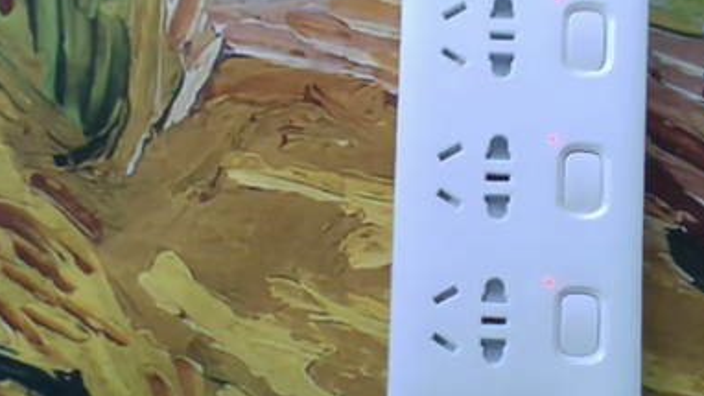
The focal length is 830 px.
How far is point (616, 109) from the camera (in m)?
0.25
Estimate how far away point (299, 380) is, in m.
0.27
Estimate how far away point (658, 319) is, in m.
0.27
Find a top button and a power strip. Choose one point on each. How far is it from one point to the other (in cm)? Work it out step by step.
Top button: pixel (583, 39), depth ≈ 24.8 cm
Power strip: pixel (518, 198), depth ≈ 24.5 cm
Offset across the image ≈ 5.1 cm
Depth offset = 24.8 - 24.5 = 0.3 cm
Distance = √(offset across the image² + depth offset²) = √(5.1² + 0.3²) = 5.1 cm
